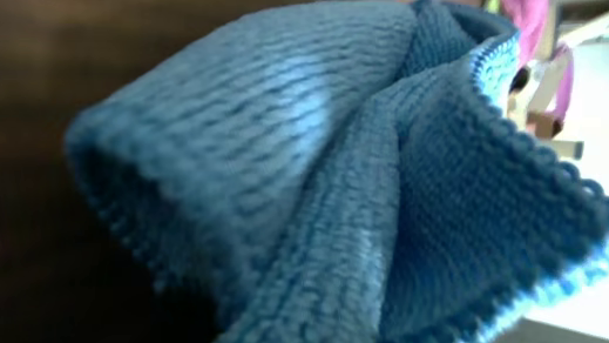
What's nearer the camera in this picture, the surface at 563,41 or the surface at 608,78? The surface at 563,41 is closest.
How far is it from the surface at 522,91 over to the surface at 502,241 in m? Approximately 1.26 metres.
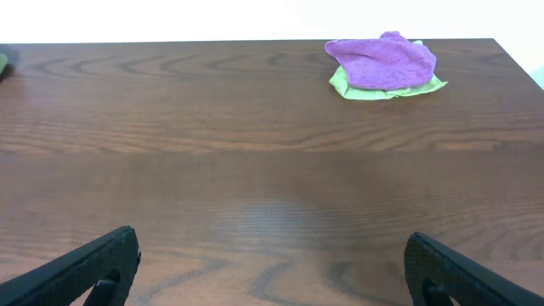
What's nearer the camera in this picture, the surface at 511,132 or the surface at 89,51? The surface at 511,132 is closest.
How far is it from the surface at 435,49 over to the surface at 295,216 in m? Approximately 0.55 metres.
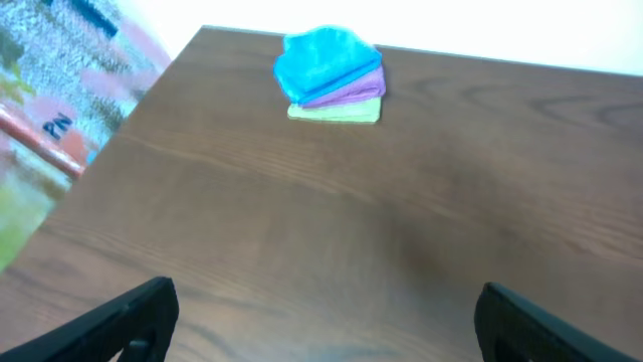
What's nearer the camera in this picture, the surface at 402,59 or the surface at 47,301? The surface at 47,301 is closest.
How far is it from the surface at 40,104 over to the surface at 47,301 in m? Approximately 0.49 metres.
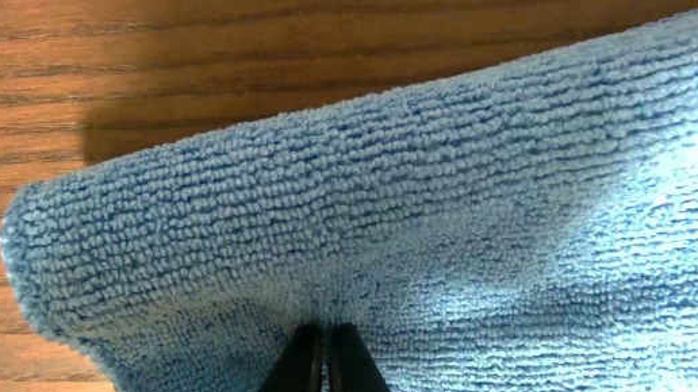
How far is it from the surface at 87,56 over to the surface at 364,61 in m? Approximately 0.05 metres.
